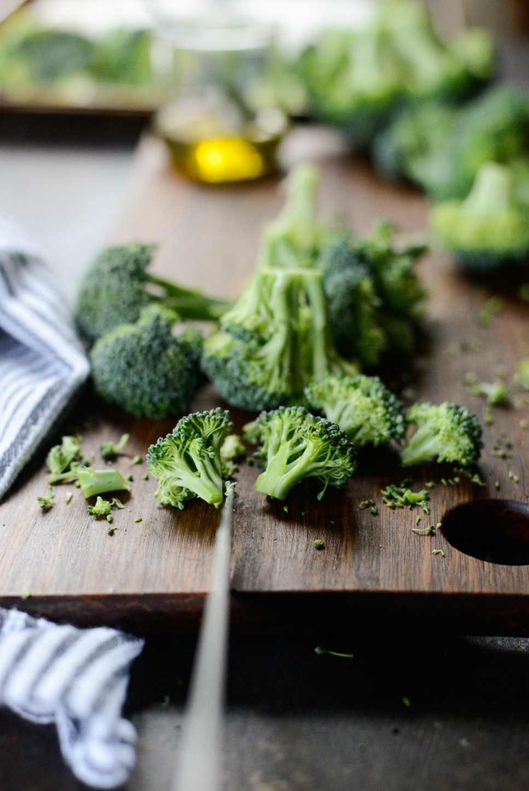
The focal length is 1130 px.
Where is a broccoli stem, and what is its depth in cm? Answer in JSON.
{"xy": [189, 302], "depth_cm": 61.9}
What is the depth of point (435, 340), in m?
0.637
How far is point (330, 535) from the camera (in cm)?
49.5
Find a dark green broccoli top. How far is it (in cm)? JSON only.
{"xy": [148, 365], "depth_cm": 55.2}
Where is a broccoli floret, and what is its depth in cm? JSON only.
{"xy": [130, 293], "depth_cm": 58.6}
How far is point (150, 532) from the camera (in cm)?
49.6
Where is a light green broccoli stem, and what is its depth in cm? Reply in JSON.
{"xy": [295, 223], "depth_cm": 66.7}
